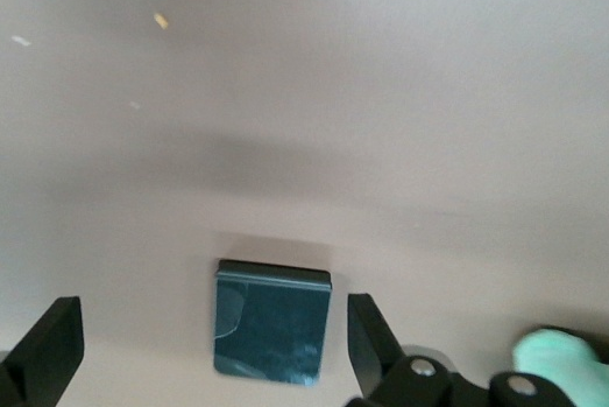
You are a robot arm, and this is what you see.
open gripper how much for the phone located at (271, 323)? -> That'd be about 2.7 inches.
